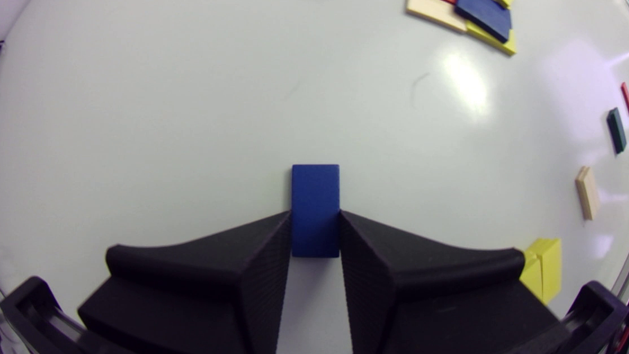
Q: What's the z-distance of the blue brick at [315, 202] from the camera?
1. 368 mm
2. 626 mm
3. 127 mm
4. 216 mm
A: 3. 127 mm
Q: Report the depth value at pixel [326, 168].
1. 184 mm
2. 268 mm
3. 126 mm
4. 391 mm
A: 3. 126 mm
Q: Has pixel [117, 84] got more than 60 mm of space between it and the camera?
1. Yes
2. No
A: 1. Yes
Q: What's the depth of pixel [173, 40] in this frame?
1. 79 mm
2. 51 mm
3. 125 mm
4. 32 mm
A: 3. 125 mm
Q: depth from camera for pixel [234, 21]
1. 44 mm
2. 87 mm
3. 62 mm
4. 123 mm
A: 4. 123 mm
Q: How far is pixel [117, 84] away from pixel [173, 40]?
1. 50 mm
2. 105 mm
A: 1. 50 mm
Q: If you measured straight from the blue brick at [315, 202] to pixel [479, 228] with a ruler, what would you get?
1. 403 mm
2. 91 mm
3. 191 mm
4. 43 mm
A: 2. 91 mm
